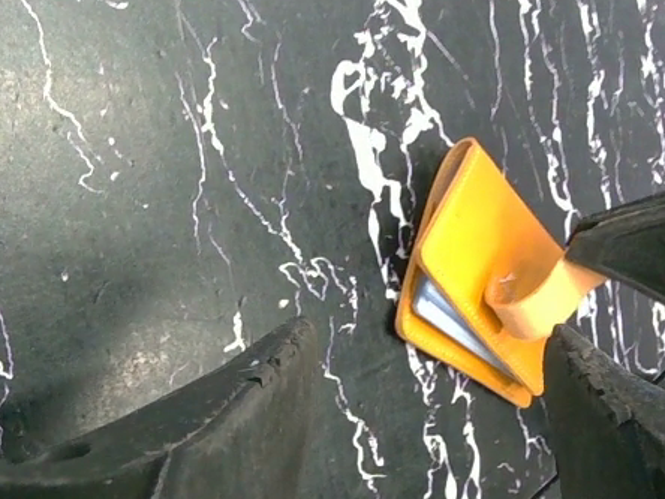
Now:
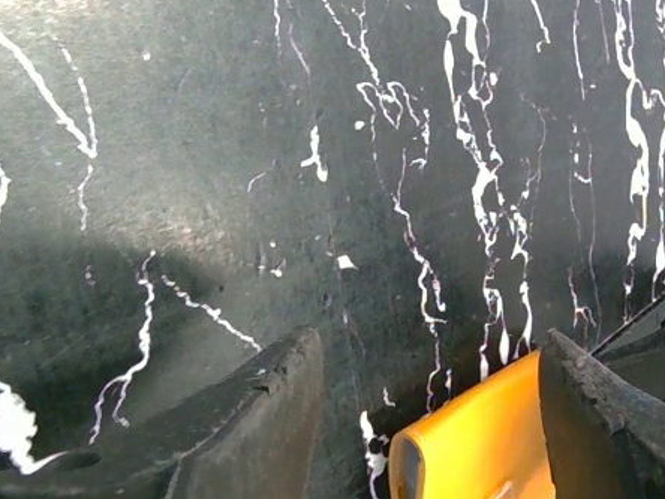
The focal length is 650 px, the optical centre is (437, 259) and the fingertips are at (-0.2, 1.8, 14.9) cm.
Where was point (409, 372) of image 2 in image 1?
out of view
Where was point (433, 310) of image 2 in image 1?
[371, 467]
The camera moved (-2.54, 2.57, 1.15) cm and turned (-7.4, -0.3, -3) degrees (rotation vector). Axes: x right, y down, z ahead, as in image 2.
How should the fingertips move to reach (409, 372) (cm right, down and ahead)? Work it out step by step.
In image 1: out of view, so can't triangulate
Depth ≈ 23.4 cm
Right of the camera = (x - centre x) * depth / focal length = (409 - 437) * 23.4 / 650 = -1.0 cm
Down from the camera = (y - centre y) * depth / focal length = (372 - 259) * 23.4 / 650 = 4.1 cm
From the fingertips = (right, down, depth) - fingertips = (-1.0, 4.1, 23.4) - (-0.2, 1.8, 14.9) = (-0.8, 2.3, 8.5) cm
Between the fingers? no
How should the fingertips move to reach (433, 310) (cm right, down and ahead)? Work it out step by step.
In image 1: (371, 467)
Lens distortion: small
Without the rotation = (371, 467) rotated by (7.4, 0.3, 3) degrees = (368, 374)
Disparity in x = 368 - 433 = -65 px
Pixels from centre = 368 - 437 = -69 px
Depth = (focal length * move right - pixels from centre * move ahead) / disparity = (650 * (-2.54) - (-69) * 1.15) / (-65) = (-1651 - (-79.35)) / (-65) = -1571.65 / (-65) = 24.2 cm
Right of the camera = (x - centre x) * depth / focal length = (433 - 437) * 24.2 / 650 = -0.1 cm
Down from the camera = (y - centre y) * depth / focal length = (310 - 259) * 24.2 / 650 = 1.9 cm
From the fingertips = (right, down, depth) - fingertips = (-0.1, 1.9, 24.2) - (-0.2, 1.8, 14.9) = (0.1, 0.1, 9.3) cm
Between the fingers? no
